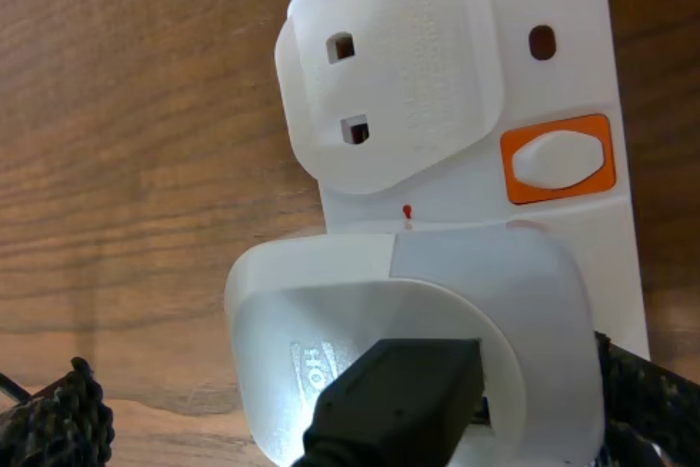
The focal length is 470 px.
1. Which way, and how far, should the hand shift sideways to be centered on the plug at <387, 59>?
right: 14 millimetres
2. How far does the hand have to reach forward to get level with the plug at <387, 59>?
about 31 millimetres
